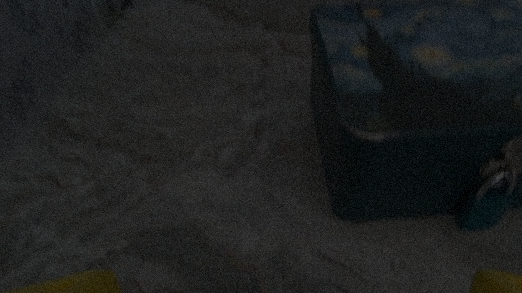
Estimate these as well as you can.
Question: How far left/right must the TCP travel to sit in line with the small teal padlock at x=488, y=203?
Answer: Roughly 10.7 centimetres to the right for the small teal padlock at x=488, y=203.

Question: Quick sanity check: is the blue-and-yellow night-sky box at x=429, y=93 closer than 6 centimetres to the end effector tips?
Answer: Nope.

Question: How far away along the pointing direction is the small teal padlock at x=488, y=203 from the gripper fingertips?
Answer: Looks like 9.6 centimetres.

